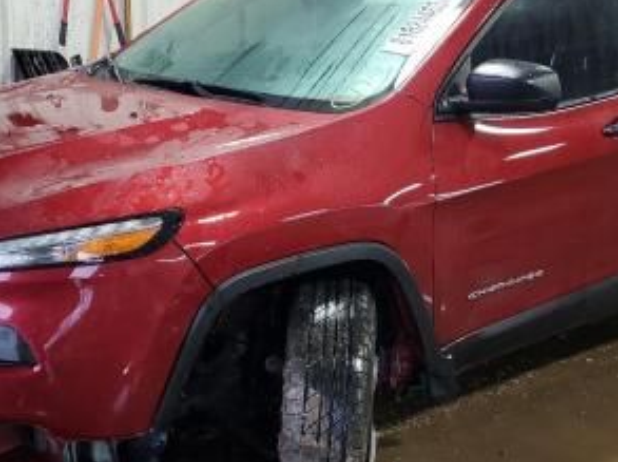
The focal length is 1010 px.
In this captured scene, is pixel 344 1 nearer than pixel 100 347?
No

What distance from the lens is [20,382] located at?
2.11 metres

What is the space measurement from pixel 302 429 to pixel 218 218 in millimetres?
592

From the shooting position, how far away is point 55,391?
2132mm

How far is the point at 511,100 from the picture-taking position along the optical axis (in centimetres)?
272

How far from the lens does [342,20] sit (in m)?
3.11

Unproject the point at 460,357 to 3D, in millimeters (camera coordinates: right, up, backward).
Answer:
(439, -368, -2956)

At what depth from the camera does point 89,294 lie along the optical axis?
2.13 meters

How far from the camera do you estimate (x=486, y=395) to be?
369 cm

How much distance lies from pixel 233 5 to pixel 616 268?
1579mm

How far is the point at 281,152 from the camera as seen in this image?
2.48 m

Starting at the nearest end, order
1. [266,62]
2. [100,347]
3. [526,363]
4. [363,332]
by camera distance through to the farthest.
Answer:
[100,347] < [363,332] < [266,62] < [526,363]

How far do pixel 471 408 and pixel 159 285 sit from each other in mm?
1725

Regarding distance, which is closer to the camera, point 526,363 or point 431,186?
point 431,186

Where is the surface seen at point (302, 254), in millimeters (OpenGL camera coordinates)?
(-16, -56, -2450)

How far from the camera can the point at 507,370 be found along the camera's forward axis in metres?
3.91

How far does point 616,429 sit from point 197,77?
6.00ft

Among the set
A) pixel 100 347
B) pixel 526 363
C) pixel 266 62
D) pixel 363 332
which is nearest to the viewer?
pixel 100 347

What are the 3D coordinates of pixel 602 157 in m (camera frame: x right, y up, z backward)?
(0.91, 0.23, -3.22)

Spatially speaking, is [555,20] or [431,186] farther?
[555,20]

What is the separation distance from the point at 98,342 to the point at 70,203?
315 millimetres

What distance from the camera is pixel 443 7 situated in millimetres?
2984

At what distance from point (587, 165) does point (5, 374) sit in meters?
1.91
